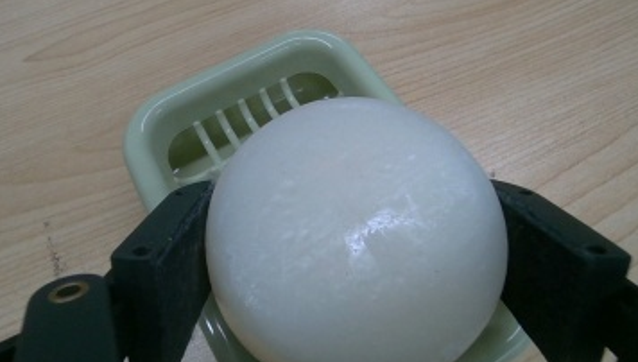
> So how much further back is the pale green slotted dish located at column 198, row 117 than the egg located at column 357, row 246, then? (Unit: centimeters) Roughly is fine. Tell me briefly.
Something like 6 cm.
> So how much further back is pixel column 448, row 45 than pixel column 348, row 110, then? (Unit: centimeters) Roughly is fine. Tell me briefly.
Something like 9 cm.
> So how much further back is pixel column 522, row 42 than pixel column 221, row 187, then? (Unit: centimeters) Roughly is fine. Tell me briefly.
Something like 10 cm.
